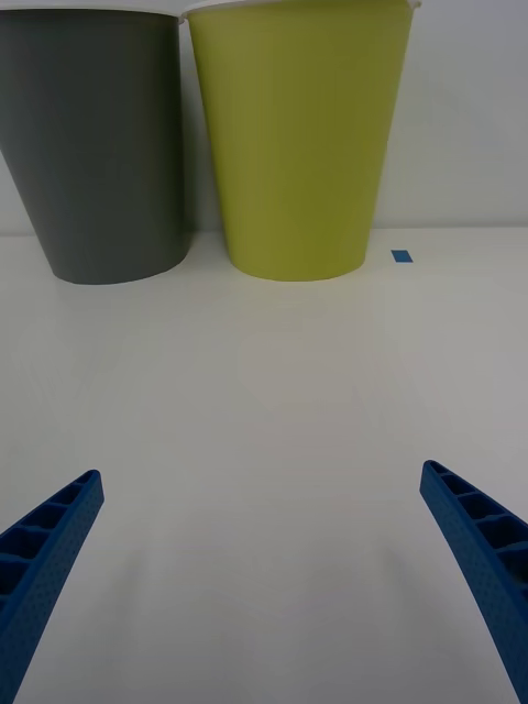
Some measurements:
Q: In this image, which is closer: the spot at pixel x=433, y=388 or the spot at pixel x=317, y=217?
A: spot at pixel x=433, y=388
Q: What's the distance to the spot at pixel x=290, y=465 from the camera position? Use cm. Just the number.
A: 24
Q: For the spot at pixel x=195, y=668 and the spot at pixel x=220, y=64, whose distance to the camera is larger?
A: spot at pixel x=220, y=64
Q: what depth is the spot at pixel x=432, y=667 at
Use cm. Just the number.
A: 16
